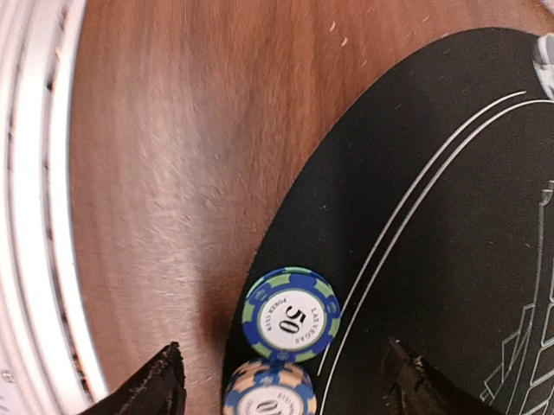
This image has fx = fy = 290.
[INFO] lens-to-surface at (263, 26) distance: 12.1 cm
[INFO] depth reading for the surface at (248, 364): 11.7 cm
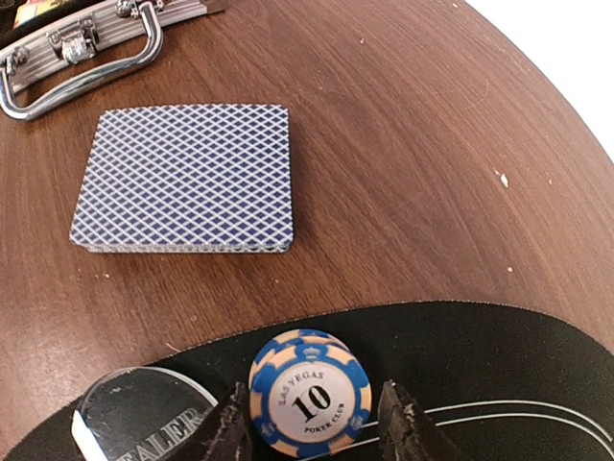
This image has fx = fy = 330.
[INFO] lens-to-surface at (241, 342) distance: 11.0 cm
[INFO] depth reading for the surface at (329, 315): 11.9 cm
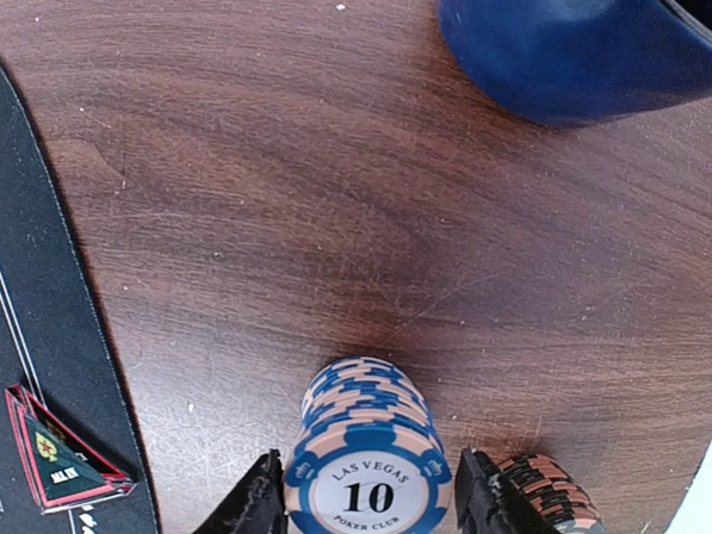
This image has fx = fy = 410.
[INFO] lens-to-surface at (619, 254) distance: 12.9 cm
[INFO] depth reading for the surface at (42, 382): 13.1 cm
